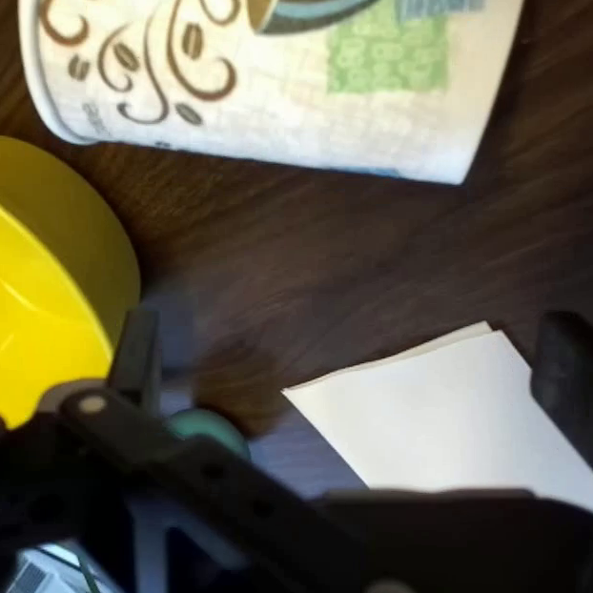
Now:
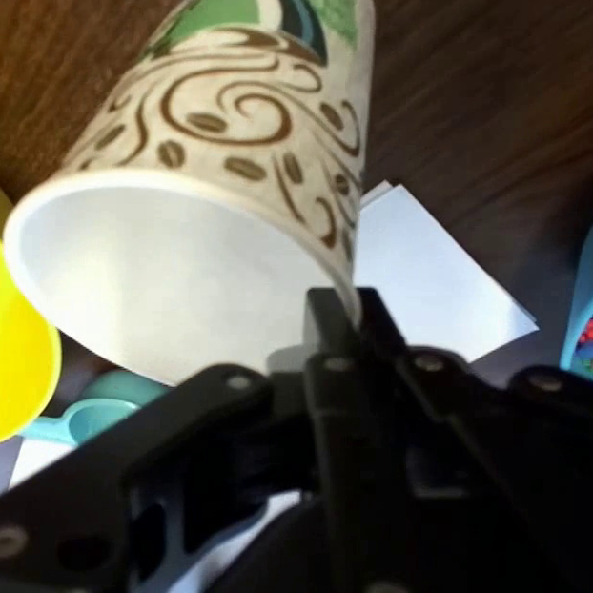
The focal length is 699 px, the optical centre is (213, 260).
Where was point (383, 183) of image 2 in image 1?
[481, 324]
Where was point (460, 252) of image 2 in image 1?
hidden
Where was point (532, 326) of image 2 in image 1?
out of view
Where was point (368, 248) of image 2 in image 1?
[458, 380]
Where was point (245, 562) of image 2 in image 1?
on the gripper
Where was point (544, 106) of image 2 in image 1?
out of view
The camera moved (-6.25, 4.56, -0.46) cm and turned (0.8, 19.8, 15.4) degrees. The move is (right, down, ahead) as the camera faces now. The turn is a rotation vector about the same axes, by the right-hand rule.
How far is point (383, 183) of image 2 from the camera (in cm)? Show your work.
Match in image 1: (481, 324)
Lens distortion: small
Corrected for the turn = (481, 324) rotated by (-0.8, -19.8, -15.4) degrees = (238, 292)
Disparity in x = 238 - 383 = -145 px
Pixels from centre = 238 - 213 = 25 px
Depth = (focal length * move right - pixels from centre * move ahead) / disparity = (699 * (-6.25) - 25 * (-0.46)) / (-145) = (-4368.75 - (-11.5)) / (-145) = -4357.25 / (-145) = 30.1 cm
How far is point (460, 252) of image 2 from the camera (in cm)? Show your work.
Match in image 1: hidden, so can't triangulate
Estimated depth ≈ 32.1 cm
